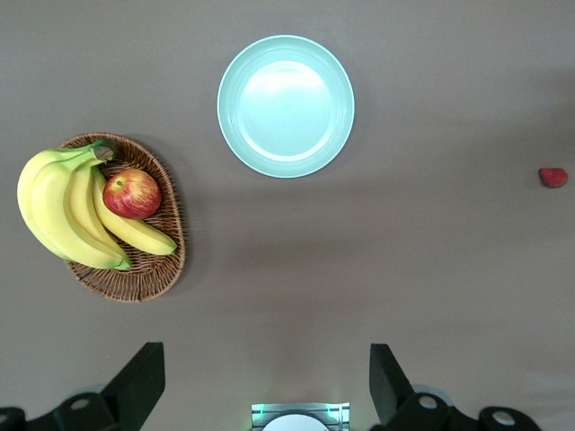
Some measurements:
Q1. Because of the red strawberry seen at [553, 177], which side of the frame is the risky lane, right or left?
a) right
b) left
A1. a) right

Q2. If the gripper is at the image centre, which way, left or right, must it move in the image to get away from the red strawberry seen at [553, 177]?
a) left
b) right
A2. a) left

